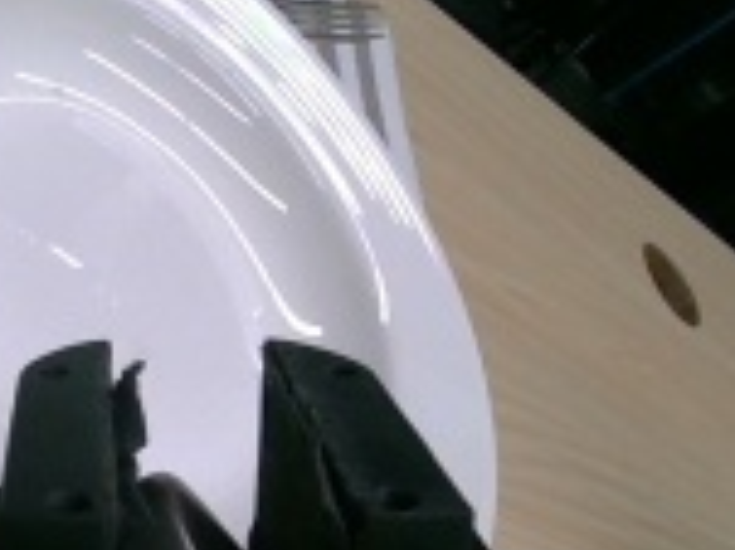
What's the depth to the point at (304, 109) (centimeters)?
30.8 centimetres.
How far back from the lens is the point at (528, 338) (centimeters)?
42.8 centimetres.
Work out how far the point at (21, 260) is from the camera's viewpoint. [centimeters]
22.6 centimetres.
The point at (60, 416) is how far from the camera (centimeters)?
9.0 centimetres.
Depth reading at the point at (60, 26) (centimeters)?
26.1 centimetres.
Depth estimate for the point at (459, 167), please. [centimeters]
45.9 centimetres.
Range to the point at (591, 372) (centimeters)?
45.8 centimetres.
